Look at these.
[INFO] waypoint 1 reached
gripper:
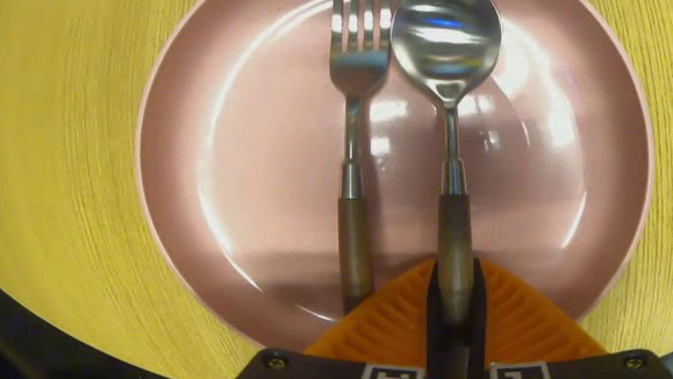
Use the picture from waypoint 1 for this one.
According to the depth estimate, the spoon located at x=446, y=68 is 12.6 centimetres from the camera.
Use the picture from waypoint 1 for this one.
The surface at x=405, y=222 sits 15.1 centimetres from the camera.
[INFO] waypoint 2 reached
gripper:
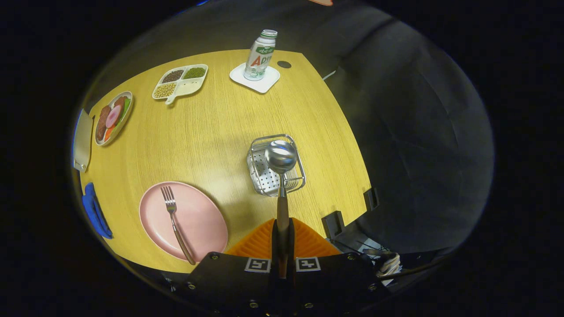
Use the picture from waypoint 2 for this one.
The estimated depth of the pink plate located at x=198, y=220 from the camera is 23.1 centimetres.
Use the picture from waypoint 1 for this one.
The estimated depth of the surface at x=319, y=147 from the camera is 15.3 centimetres.
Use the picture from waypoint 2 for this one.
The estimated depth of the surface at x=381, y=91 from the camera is 47.1 centimetres.
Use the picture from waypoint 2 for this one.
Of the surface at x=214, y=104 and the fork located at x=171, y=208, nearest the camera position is the fork located at x=171, y=208.
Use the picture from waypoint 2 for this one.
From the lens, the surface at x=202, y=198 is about 23.6 centimetres away.
